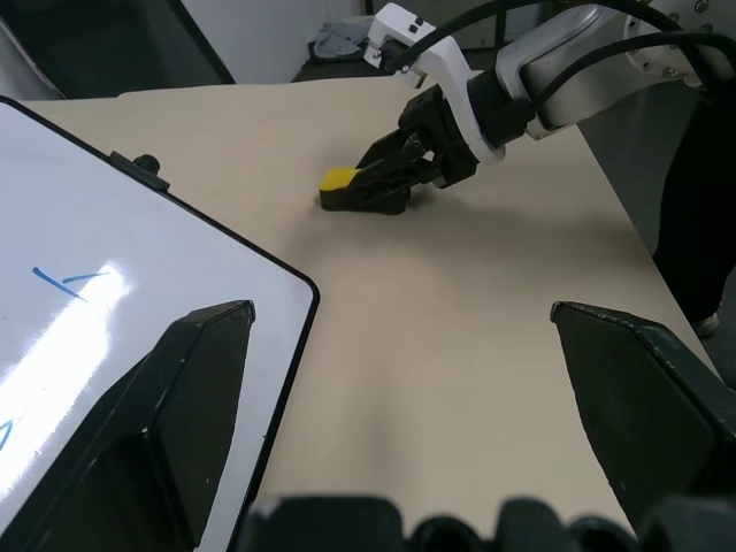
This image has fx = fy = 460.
From this vantage point, how far off is the eraser? (in cm) Answer: 35.6 cm
Find the depth of the surface at <481, 306>. (in cm) Answer: 28.4 cm
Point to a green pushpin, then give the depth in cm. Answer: no green pushpin in this image
